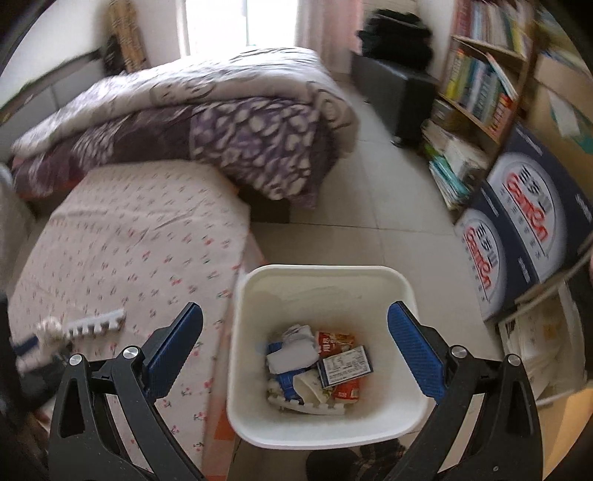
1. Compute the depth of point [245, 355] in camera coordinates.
Around 252mm.
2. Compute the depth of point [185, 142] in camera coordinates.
Around 440mm.
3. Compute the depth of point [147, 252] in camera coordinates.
Around 298mm.
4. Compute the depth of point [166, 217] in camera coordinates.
Around 339mm.
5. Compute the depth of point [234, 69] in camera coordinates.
Around 468mm.
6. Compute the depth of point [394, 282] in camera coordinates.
Around 293mm.
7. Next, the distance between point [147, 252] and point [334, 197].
Around 617mm.
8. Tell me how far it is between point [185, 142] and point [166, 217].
Around 213mm.
